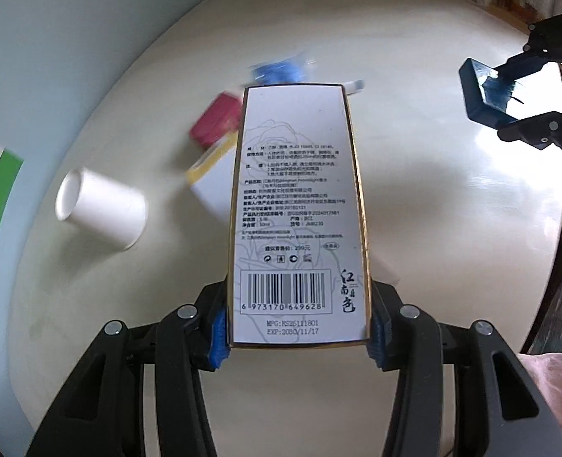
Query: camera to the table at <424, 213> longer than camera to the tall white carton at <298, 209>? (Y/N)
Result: Y
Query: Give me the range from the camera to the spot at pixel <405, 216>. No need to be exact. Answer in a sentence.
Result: I'd estimate 23 cm.
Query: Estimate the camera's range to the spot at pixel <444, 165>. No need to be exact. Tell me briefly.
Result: Somewhere near 23 cm.
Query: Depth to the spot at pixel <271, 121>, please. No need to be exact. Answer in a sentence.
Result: Its depth is about 10 cm.
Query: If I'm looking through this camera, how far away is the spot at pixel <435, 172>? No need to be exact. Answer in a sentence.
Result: That's 23 cm.
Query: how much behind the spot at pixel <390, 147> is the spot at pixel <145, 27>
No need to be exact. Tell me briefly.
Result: 16 cm more distance.
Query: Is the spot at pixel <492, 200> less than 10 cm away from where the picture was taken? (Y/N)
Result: N
